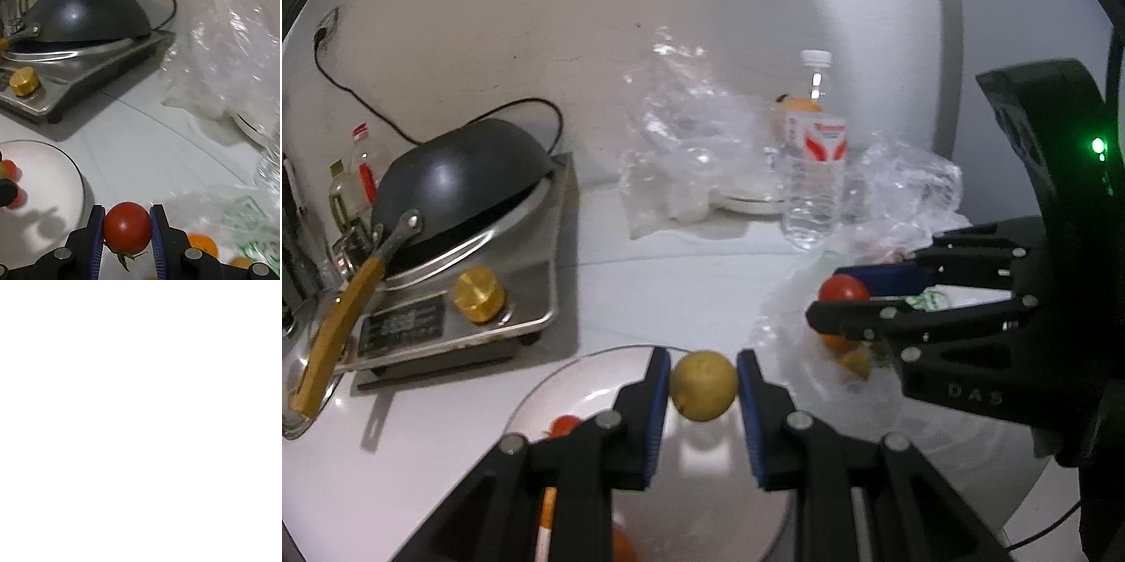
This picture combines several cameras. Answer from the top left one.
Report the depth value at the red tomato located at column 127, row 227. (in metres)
approximately 0.102 m
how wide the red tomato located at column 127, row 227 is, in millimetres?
approximately 26 mm
